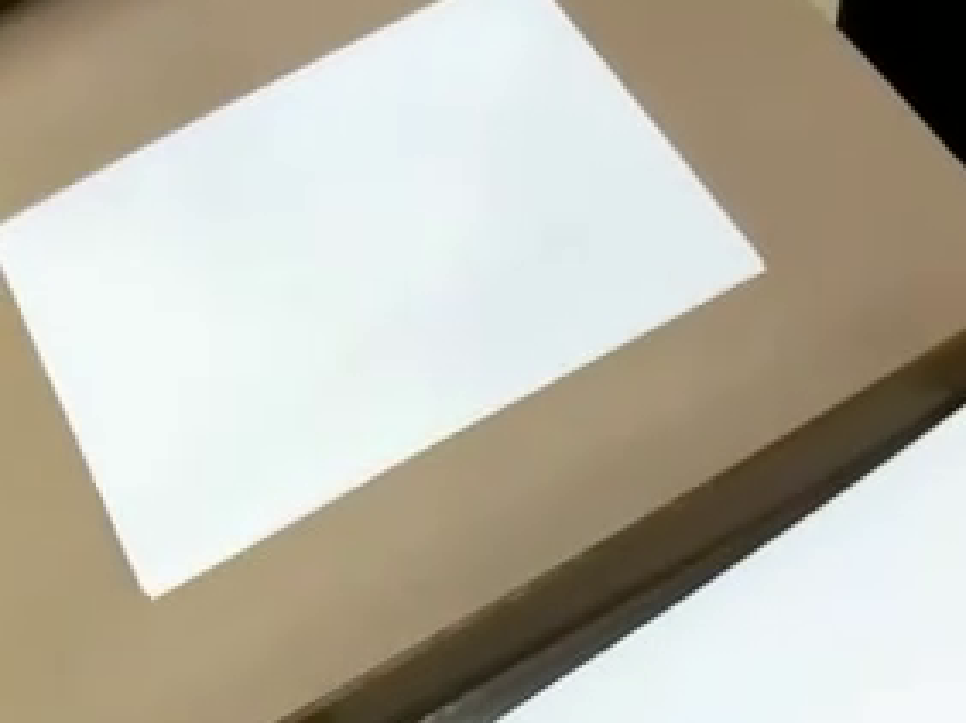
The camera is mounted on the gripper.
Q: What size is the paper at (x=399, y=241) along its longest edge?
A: 293 mm.
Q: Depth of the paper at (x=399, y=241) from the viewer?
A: 538 mm.
